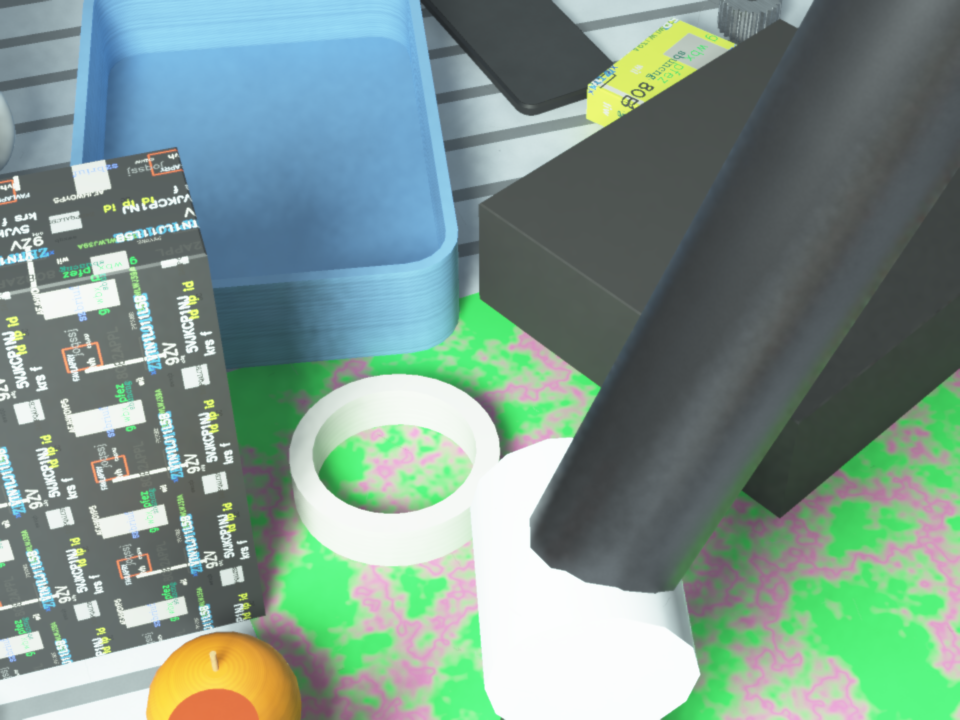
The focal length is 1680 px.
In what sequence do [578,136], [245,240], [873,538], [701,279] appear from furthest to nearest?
[578,136]
[245,240]
[873,538]
[701,279]

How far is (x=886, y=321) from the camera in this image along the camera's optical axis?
30.46 inches

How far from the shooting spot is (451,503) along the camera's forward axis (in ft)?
2.475

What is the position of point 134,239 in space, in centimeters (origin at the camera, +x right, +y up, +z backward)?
(-12.2, 4.3, -59.2)

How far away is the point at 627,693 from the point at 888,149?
8.24 inches

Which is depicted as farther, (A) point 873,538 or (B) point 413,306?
(B) point 413,306

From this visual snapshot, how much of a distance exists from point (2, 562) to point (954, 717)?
1.301 ft

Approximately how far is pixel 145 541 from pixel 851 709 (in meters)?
0.303

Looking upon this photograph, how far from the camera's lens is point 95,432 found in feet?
2.070

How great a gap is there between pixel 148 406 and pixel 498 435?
229 millimetres

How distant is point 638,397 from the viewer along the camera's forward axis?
0.461m

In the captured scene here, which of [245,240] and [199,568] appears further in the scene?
[245,240]

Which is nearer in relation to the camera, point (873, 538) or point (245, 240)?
point (873, 538)

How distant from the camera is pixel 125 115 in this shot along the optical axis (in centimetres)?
98.8

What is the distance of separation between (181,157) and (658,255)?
1.007 feet

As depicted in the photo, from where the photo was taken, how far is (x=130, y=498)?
0.662 meters

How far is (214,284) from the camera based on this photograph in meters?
0.809

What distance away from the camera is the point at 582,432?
491mm

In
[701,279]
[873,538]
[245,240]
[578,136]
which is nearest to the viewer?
[701,279]

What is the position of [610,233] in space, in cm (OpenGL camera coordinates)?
(6.4, 6.2, -81.7)

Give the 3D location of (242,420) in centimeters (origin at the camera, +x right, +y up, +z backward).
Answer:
(-11.6, -3.0, -82.3)

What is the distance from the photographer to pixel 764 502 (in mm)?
780

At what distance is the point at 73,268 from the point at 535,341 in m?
0.327
